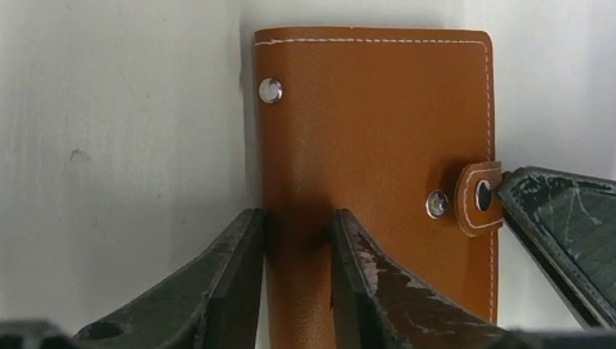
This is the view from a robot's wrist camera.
between pixel 437,34 and pixel 16,125 which is further from camera
[A] pixel 16,125
[B] pixel 437,34
Answer:
B
More than 200 millimeters between the camera and pixel 299,339?
[A] No
[B] Yes
Answer:
A
distance pixel 437,34 and pixel 114,0
[A] 327 millimeters
[B] 88 millimeters
[C] 46 millimeters
[D] 170 millimeters
Answer:
B
